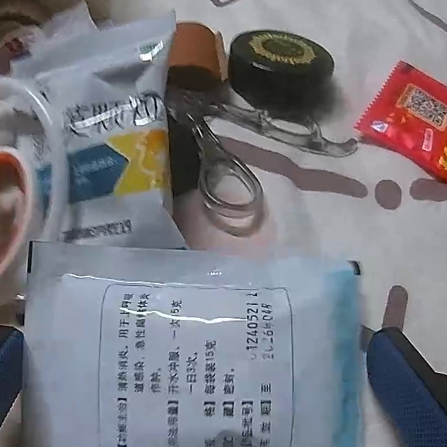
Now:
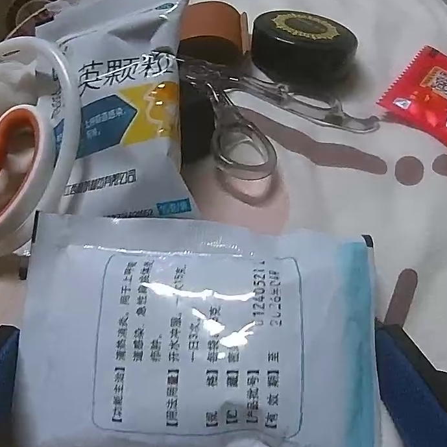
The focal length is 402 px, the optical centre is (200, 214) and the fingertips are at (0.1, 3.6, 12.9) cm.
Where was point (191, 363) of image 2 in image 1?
[189, 395]
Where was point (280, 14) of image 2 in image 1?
[256, 36]
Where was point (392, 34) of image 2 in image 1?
[366, 47]
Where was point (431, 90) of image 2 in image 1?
[407, 111]
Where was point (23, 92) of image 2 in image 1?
[2, 130]
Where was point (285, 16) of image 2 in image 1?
[262, 38]
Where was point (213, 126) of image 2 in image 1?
[198, 160]
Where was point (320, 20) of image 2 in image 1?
[297, 40]
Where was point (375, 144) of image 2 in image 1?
[354, 167]
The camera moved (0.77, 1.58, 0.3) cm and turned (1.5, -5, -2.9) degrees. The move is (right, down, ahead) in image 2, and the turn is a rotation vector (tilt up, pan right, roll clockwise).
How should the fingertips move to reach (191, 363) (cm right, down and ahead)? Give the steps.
In image 1: (189, 395)
Lens distortion: too large to triangulate
Estimated depth: about 8.5 cm
Right of the camera = (x - centre x) * depth / focal length = (191 - 200) * 8.5 / 402 = -0.2 cm
Down from the camera = (y - centre y) * depth / focal length = (363 - 214) * 8.5 / 402 = 3.2 cm
Offset = (right, down, depth) - fingertips = (-0.2, 3.2, 8.5) - (0.1, 3.6, 12.9) = (-0.3, -0.4, -4.4) cm
Between the fingers? maybe
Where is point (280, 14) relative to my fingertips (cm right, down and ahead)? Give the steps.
In image 1: (256, 36)
Lens distortion: too large to triangulate
Estimated depth: about 16.6 cm
Right of the camera: about 3.7 cm
Down from the camera: about -9.2 cm
Offset = (right, down, depth) - fingertips = (3.7, -9.2, 16.6) - (0.1, 3.6, 12.9) = (3.6, -12.8, 3.7) cm
Between the fingers? no
